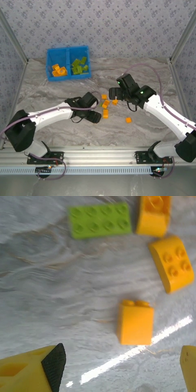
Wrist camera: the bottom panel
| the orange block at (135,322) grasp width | 3.6 cm |
